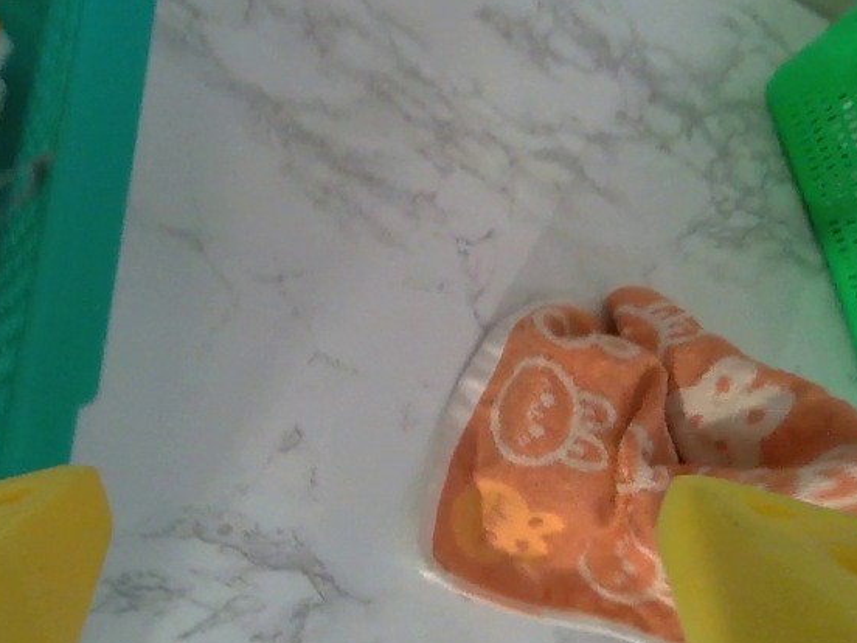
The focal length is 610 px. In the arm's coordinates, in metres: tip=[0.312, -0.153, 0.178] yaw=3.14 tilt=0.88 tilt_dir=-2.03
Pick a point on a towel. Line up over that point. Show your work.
Towel: at (578, 410)
Spot straight below the gripper: (187, 477)
Error right in the picture ≈ 0.170 m
Error up in the picture ≈ 0.031 m
Picture right, in the arm's axes = (cos(yaw), sin(yaw)) = (cos(3.14), sin(3.14)) = (-1.000, 0.002)
Picture up, in the arm's axes = (-sin(yaw), cos(yaw)) = (-0.002, -1.000)
Move = error right * picture right + error up * picture up = 0.170 * (-1.000, 0.002) + 0.031 * (-0.002, -1.000) = (-0.170, -0.031) m
Target = tip + move = (0.312, -0.153) + (-0.170, -0.031) = (0.142, -0.184) m
Distance to move = sqrt((-0.170)^2 + (-0.031)^2) = 0.173 m
Lined up before moving (within 0.02 m)? 0.173 >= 0.02, so no
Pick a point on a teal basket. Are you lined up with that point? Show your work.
Teal basket: at (27, 385)
Spot straight below the gripper: (187, 477)
Error right in the picture ≈ -0.055 m
Error up in the picture ≈ 0.021 m
Picture right, in the arm's axes = (cos(yaw), sin(yaw)) = (cos(3.14), sin(3.14)) = (-1.000, 0.002)
Picture up, in the arm's axes = (-sin(yaw), cos(yaw)) = (-0.002, -1.000)
Move = error right * picture right + error up * picture up = -0.055 * (-1.000, 0.002) + 0.021 * (-0.002, -1.000) = (0.055, -0.021) m
Target = tip + move = (0.312, -0.153) + (0.055, -0.021) = (0.367, -0.174) m
Distance to move = sqrt(0.055^2 + (-0.021)^2) = 0.059 m
Lined up (within 0.02 m)? 0.059 >= 0.02, so no
